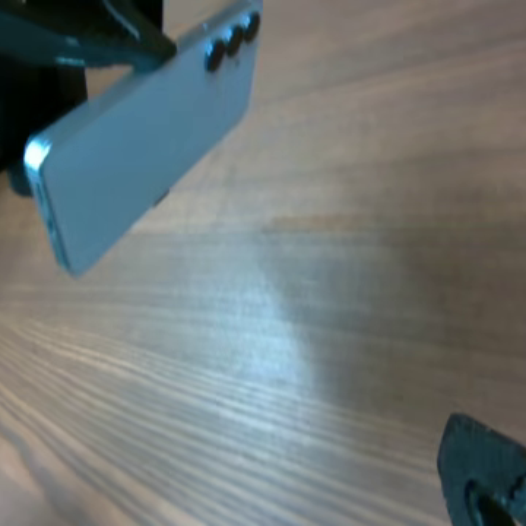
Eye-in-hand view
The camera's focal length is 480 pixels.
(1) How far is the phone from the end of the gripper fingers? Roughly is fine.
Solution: Around 11 centimeters
